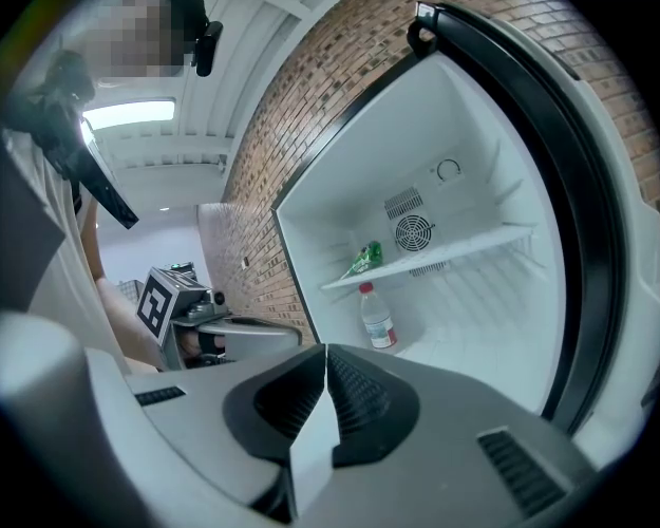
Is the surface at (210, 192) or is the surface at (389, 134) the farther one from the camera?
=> The surface at (210, 192) sits farther back.
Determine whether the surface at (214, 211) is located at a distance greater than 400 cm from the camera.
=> no
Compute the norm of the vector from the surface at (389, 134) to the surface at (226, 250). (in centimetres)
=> It's about 243.5 cm.
